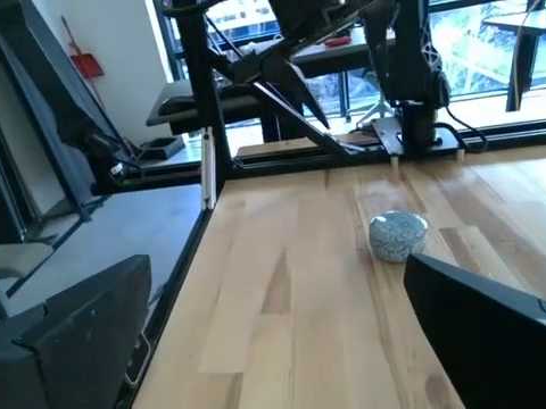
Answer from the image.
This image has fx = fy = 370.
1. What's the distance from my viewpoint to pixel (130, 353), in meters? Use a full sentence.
Along the camera's viewing axis, pixel (130, 353) is 0.091 m out.
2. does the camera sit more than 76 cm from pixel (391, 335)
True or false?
false
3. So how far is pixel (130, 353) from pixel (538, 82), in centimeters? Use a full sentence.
Taking depth into account, pixel (130, 353) and pixel (538, 82) are 384.3 cm apart.
